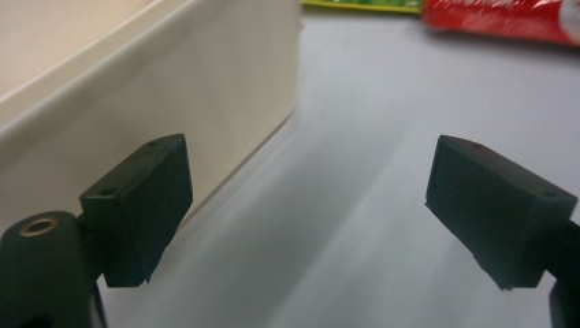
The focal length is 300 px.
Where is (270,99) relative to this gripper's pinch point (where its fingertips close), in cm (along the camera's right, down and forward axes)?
(-1.4, -2.5, 3.0)

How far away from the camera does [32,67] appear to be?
0.192 meters

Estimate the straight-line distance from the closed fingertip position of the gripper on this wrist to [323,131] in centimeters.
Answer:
6.1

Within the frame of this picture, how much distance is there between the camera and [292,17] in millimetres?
114

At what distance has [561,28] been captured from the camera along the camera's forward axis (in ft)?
0.573

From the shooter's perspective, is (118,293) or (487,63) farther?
(487,63)

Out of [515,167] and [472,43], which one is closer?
[515,167]

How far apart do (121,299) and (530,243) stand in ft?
0.481

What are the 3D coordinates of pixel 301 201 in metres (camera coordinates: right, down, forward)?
(0.006, 0.018, 0.145)

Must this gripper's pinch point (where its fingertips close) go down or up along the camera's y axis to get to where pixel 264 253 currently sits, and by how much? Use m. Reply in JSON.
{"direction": "down", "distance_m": 0.045}

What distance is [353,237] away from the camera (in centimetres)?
13.4

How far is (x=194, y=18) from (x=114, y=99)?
0.030 metres

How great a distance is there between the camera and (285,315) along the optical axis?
4.69 inches

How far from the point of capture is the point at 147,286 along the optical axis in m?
0.129

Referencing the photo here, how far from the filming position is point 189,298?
0.125 meters

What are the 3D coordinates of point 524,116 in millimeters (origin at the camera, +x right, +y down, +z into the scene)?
(128, -26, 161)

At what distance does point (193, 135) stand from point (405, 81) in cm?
13.5

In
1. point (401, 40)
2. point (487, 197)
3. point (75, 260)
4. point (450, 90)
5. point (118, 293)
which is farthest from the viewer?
point (401, 40)

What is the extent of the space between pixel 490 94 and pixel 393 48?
0.066m

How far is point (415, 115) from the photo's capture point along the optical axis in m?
0.167

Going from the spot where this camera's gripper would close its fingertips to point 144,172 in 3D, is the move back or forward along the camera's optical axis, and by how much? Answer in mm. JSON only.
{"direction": "back", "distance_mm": 36}

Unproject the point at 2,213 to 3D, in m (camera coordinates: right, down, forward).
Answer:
(-0.066, 0.011, 0.068)

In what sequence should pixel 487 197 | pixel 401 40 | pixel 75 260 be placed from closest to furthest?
pixel 75 260 → pixel 487 197 → pixel 401 40

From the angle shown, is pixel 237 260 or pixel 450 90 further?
pixel 450 90

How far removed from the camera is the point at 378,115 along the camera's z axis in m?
0.169

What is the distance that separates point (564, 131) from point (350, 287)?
14.0 centimetres

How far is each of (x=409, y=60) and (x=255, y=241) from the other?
0.148 m
